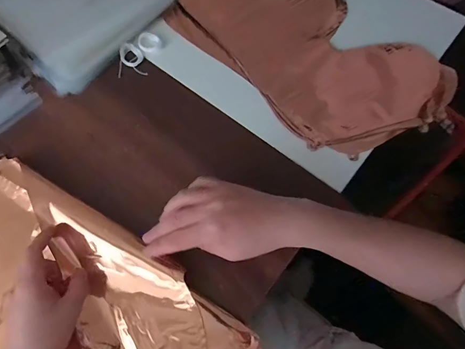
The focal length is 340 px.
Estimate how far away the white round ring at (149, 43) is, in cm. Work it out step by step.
Endpoints: (137, 42), (162, 42)
Physical size ≈ 3.6 cm
Size in pixels = 162 - 137 = 25 px
Distance = focal length · physical size / size in pixels = 340 · 3.6 / 25 = 49.0 cm
